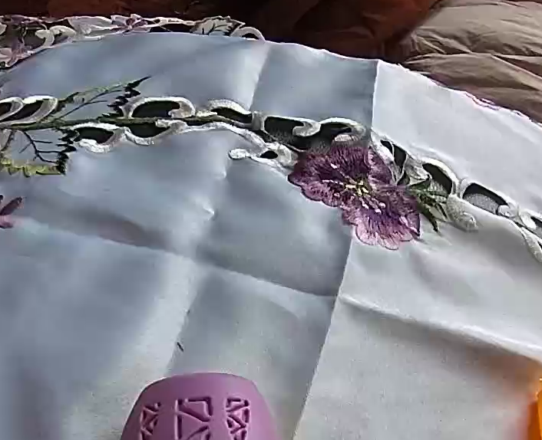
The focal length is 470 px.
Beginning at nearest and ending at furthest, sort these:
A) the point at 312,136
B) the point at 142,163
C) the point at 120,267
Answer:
the point at 120,267 → the point at 142,163 → the point at 312,136

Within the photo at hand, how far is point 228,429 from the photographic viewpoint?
0.310 ft

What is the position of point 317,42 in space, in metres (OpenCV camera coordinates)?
(0.052, -0.184, 0.459)

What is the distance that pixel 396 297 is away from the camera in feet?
0.523

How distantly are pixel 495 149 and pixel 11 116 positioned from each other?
259mm

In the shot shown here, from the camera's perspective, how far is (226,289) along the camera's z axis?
0.496 feet

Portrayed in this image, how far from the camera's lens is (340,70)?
0.281 meters

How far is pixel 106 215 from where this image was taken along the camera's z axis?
168 mm

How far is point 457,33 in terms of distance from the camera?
0.449m

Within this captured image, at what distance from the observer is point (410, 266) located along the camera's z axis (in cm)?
17.1

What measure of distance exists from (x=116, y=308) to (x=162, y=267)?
0.072 ft

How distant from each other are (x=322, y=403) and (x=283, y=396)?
0.038 ft

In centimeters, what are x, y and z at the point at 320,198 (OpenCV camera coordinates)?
(2.0, -0.9, 19.0)

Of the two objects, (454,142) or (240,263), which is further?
(454,142)

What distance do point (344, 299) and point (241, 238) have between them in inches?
1.66

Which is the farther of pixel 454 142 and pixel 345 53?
pixel 345 53

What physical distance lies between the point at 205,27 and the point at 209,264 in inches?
9.43

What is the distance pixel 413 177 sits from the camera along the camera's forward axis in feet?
0.688

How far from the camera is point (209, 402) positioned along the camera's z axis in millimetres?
100

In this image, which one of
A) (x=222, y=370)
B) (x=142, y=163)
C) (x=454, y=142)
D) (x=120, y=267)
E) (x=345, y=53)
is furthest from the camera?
(x=345, y=53)

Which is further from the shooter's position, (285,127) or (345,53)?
(345,53)

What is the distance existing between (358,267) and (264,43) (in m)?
0.192

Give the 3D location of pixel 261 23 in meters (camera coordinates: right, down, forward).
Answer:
(-0.002, -0.211, 0.471)
